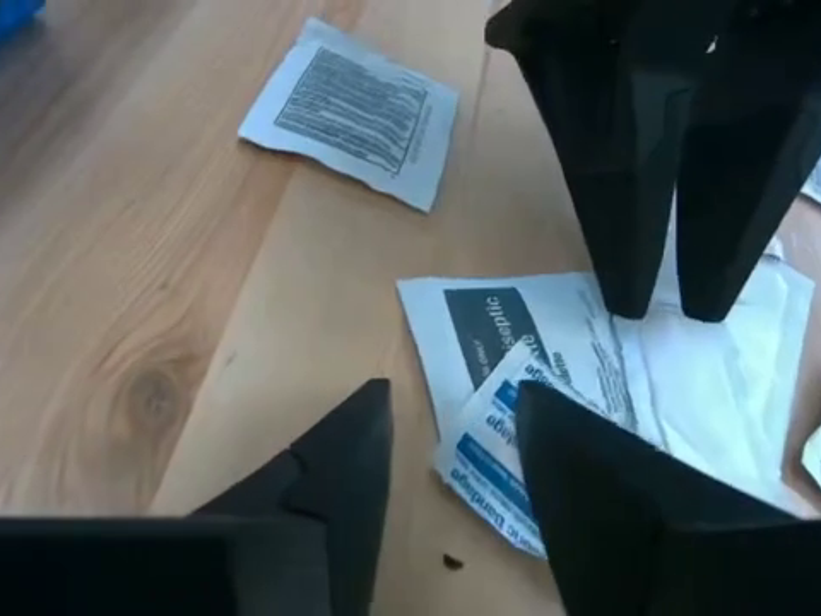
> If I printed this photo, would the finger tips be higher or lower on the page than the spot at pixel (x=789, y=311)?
The finger tips are lower in the photo.
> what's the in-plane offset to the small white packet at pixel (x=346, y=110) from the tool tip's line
The move is 2.4 centimetres left and 5.6 centimetres up.
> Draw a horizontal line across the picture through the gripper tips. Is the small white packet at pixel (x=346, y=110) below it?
No.
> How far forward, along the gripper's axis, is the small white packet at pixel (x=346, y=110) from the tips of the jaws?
Around 4.1 centimetres forward.
